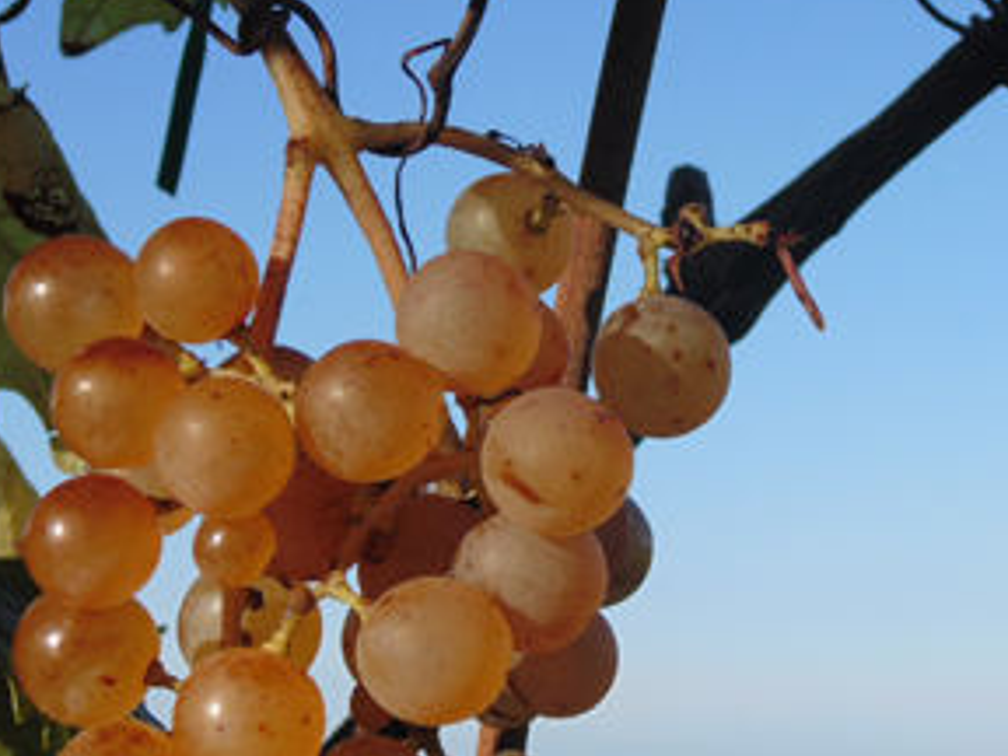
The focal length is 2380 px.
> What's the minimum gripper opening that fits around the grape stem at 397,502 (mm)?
3 millimetres.
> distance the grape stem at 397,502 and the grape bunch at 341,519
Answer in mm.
7 millimetres.
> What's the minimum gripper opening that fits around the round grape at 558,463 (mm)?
16 millimetres.
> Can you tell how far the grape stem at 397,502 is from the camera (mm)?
272 millimetres.
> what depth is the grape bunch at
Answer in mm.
273 millimetres.
